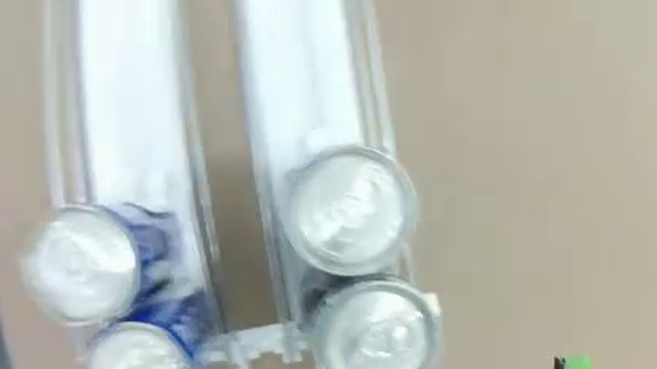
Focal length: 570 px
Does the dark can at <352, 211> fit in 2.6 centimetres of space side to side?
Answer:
no
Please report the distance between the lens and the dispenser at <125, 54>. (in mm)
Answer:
About 346 millimetres from the camera.
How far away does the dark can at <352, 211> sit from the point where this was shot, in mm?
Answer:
Looks like 227 millimetres.
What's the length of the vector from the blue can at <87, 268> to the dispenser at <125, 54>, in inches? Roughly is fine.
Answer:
My estimate is 8 inches.
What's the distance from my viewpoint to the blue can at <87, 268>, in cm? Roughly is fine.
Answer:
The depth is 22 centimetres.
